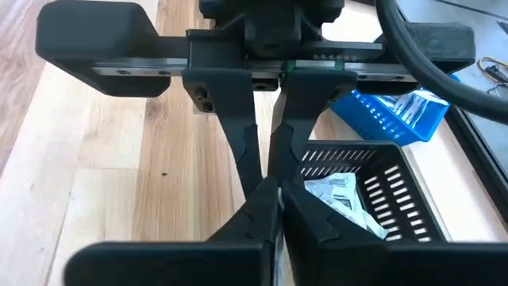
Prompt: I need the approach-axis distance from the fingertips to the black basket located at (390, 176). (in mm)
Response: 111 millimetres

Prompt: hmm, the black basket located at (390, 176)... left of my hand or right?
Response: Right

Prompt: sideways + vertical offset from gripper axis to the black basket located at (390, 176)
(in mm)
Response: Right 112 millimetres; down 53 millimetres

